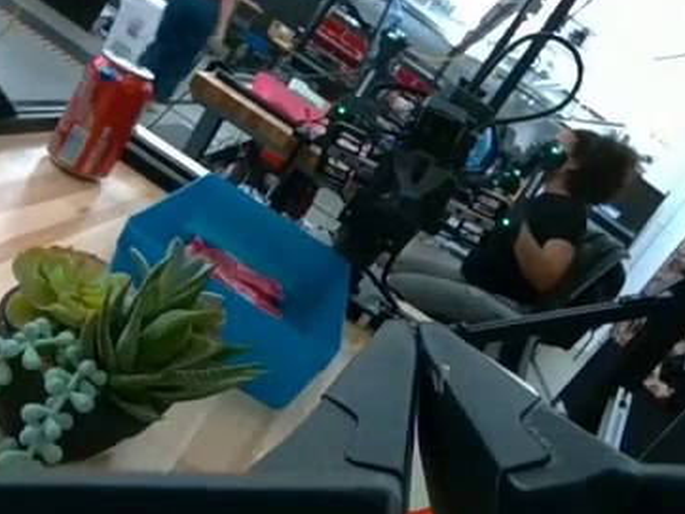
Work out which of pixel (384, 467) and pixel (186, 167) is closer to the camera. Pixel (384, 467) is in front.
What distance is pixel (323, 359) from the camera at (cm)? Estimated at 46 cm.
Which one's nearer, pixel (279, 260) or pixel (253, 456)? Pixel (253, 456) is closer.
Please estimate how far pixel (253, 456) lies from pixel (384, 467). [cm] Straight line: 38 cm.
Is pixel (84, 283) set back farther from the camera than pixel (670, 188)? No
Pixel (323, 359) to pixel (186, 167), how far (cm)? About 46 cm, straight-line.
